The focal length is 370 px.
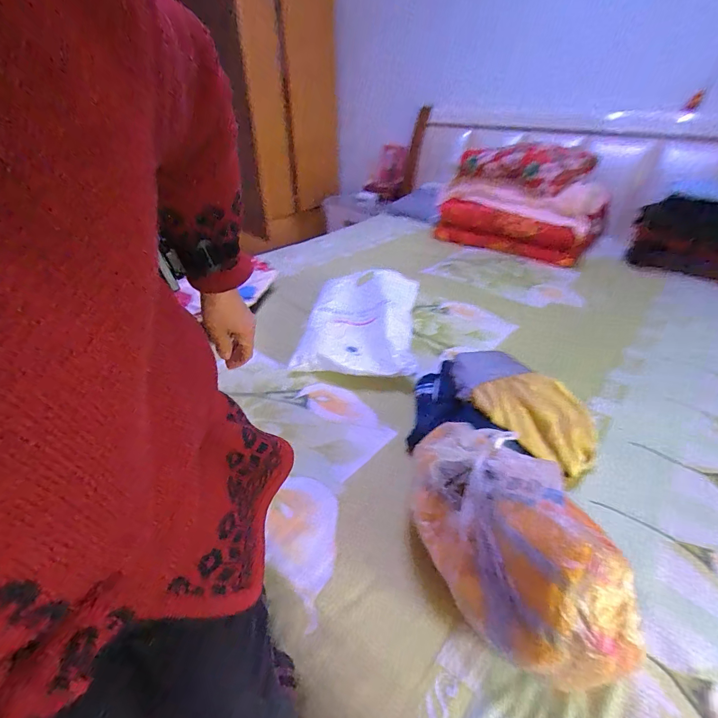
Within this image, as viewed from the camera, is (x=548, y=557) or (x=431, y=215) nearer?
(x=548, y=557)

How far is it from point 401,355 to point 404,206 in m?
1.307

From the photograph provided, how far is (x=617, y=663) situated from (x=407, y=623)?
220 mm

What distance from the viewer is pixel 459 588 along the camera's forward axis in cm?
43.2

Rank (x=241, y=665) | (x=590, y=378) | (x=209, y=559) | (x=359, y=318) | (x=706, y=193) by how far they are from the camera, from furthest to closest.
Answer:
(x=706, y=193) > (x=590, y=378) > (x=359, y=318) > (x=241, y=665) > (x=209, y=559)

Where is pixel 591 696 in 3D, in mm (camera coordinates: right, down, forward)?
(249, 362, 397)

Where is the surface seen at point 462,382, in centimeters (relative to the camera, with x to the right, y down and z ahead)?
(19.5, 4.4, 69.6)

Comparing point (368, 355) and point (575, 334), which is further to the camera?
point (575, 334)

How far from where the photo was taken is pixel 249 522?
416 mm

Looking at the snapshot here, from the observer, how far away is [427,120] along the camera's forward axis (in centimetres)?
183.2

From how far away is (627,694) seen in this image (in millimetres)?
400

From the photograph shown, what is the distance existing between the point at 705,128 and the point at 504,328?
1521mm

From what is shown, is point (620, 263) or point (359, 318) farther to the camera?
point (620, 263)

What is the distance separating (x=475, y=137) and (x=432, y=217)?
1.967 ft

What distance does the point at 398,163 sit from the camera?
2104 mm

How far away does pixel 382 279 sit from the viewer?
40.69 inches

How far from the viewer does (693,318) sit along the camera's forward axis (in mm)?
1016

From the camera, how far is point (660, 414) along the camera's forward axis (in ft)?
2.494

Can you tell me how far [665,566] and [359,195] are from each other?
2068 millimetres

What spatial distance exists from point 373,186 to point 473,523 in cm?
226.5

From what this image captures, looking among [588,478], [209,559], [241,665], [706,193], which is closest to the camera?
[209,559]

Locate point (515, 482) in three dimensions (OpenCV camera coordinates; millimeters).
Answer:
(196, 155, 464)

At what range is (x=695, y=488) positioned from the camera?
0.622m
